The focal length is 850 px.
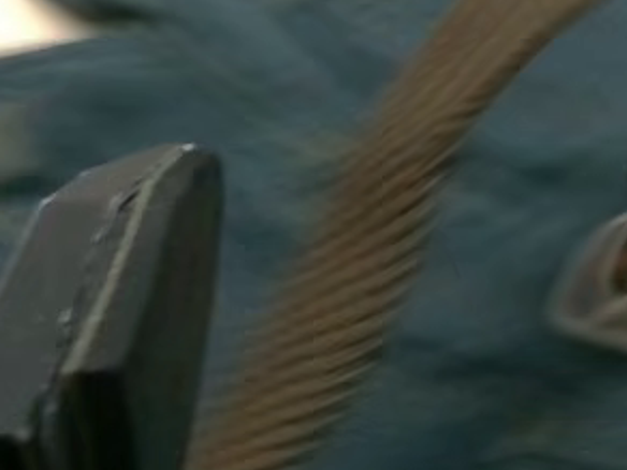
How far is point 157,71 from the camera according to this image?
13.54 inches

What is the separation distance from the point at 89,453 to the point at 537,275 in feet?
0.638

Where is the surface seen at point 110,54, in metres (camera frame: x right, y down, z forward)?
(-0.088, -0.078, 0.367)

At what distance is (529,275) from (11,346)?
19.7 centimetres

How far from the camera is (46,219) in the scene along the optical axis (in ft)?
0.234

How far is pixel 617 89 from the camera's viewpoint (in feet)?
0.981

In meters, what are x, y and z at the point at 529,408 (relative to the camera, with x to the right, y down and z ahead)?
(0.052, 0.042, 0.208)

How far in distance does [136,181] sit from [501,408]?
0.154 meters

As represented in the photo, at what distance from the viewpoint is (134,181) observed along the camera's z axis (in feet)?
0.251

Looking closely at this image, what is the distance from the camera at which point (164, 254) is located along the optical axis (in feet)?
0.228

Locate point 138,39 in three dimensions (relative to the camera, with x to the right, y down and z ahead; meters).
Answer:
(-0.077, -0.086, 0.371)

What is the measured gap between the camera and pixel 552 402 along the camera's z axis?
20.8cm

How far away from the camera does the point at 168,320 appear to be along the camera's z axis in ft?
0.231

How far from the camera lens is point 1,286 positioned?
0.065m

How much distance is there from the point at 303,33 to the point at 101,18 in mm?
110

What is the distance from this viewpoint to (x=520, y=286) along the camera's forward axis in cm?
23.7
